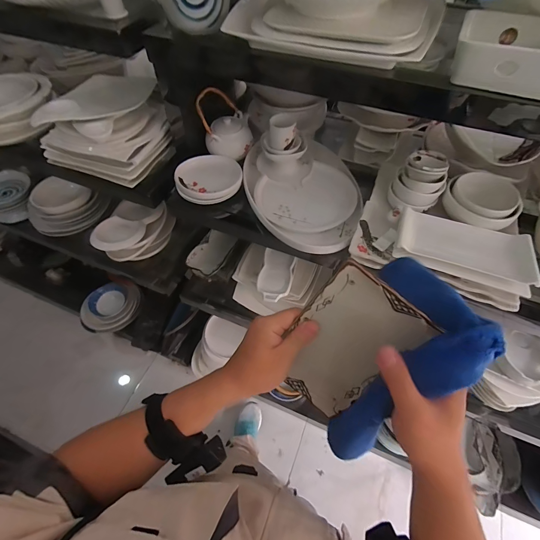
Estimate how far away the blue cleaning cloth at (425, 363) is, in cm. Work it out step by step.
Endpoints: (456, 291), (331, 450)
Actual size ≈ 22.9 cm
Apparent size = √((456 - 331)² + (450 - 291)²) = 202 px
Focal length ≈ 310 px
Depth = focal length × actual size / apparent size = 310 × 22.9 / 202 = 35.1 cm
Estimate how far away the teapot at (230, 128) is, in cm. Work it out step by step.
Endpoints: (214, 87), (234, 160)
Actual size ≈ 20.8 cm
Apparent size = √((234 - 214)² + (160 - 87)²) = 76 px
Depth = focal length × actual size / apparent size = 310 × 20.8 / 76 = 84.8 cm
